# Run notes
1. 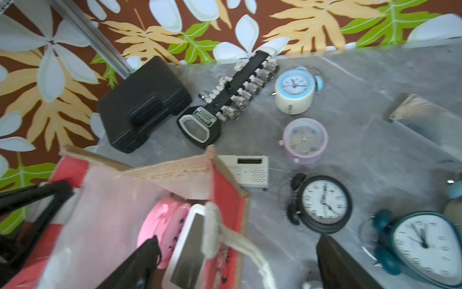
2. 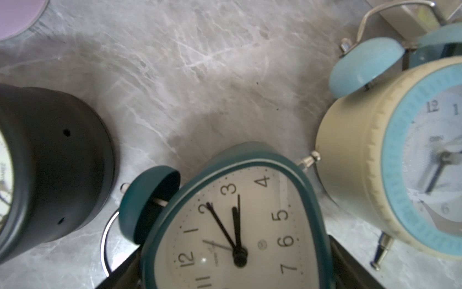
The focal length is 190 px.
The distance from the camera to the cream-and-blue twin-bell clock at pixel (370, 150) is 3.1 in.
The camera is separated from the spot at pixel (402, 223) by 3.1 in.
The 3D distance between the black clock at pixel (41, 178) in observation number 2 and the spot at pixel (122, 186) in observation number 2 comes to 2.0 in.
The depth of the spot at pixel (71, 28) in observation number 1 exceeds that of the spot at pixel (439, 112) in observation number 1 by 8.3 in.
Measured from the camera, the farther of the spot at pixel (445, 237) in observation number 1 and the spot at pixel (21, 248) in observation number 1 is the spot at pixel (445, 237) in observation number 1.
